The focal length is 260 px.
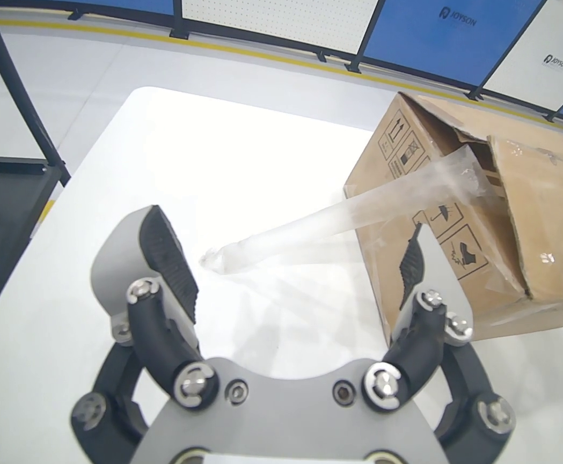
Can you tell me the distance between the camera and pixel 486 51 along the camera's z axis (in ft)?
6.647

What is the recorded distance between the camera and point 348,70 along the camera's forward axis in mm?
2122

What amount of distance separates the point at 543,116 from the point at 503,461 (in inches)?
163.19

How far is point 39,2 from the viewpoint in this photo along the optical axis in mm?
1572

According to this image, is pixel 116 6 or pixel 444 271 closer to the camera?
pixel 444 271

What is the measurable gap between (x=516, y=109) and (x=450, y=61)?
116.0 centimetres

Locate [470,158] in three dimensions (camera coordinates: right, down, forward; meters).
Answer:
(0.143, -0.055, 0.183)

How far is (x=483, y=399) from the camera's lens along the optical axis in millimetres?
65

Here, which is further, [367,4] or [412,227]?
[367,4]

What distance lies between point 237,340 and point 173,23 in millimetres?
2407

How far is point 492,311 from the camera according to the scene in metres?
0.168

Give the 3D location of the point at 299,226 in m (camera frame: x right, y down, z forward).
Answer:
(0.018, -0.005, 0.245)

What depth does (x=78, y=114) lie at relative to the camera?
1218mm

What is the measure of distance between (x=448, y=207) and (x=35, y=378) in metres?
0.359

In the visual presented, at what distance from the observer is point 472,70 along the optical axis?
7.165 feet

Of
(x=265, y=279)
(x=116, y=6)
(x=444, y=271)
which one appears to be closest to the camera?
(x=444, y=271)

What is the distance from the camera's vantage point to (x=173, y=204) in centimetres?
32.4
